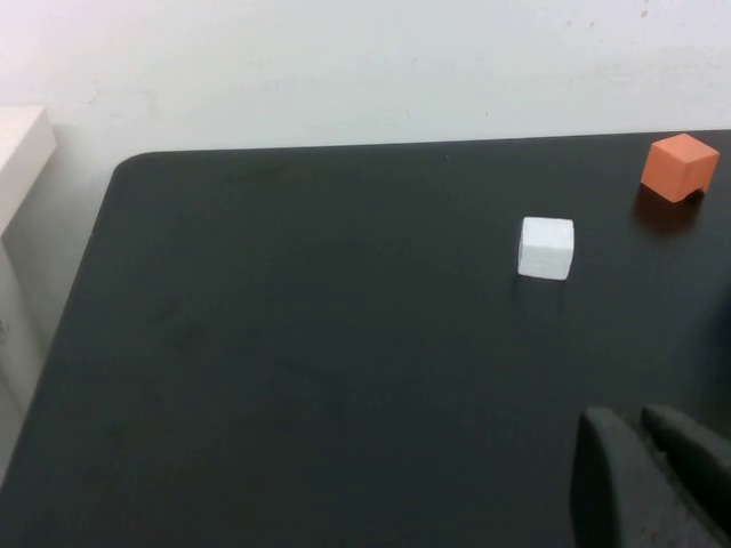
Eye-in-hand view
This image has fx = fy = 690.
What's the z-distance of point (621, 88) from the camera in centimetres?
64 centimeters.
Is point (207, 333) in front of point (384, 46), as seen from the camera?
Yes.
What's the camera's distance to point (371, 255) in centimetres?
Point (371, 255) sits about 52 centimeters away.
